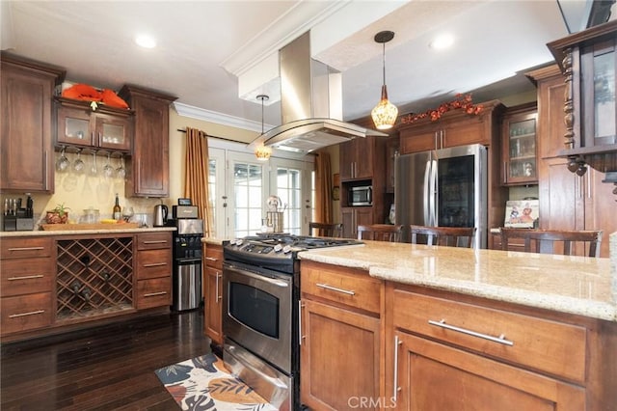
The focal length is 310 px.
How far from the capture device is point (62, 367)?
228 cm

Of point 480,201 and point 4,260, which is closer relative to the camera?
point 4,260

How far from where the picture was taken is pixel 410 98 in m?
3.96

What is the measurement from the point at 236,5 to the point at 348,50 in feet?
2.76

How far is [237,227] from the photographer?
15.6 ft

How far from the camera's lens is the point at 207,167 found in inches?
169

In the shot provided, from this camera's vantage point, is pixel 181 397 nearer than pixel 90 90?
Yes

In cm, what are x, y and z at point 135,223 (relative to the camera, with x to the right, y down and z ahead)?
(-197, 20, 352)

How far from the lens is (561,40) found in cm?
128

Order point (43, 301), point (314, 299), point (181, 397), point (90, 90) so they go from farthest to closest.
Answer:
1. point (90, 90)
2. point (43, 301)
3. point (181, 397)
4. point (314, 299)

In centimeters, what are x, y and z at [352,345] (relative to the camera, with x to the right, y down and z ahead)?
(20, 63, 139)

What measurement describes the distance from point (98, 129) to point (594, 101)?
13.3ft

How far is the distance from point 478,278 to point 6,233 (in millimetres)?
3512

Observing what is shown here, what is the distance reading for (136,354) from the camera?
2486mm

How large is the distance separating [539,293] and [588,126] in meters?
0.82

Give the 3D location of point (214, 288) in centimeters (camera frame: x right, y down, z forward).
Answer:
(-75, 67, 247)

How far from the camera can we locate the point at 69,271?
3107mm

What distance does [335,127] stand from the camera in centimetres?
209

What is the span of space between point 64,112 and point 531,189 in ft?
17.0

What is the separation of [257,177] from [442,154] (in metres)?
2.80

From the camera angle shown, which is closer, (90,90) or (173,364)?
(173,364)

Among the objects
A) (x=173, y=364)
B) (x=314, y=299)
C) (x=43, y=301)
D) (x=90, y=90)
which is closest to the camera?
(x=314, y=299)

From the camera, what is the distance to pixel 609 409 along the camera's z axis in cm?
73
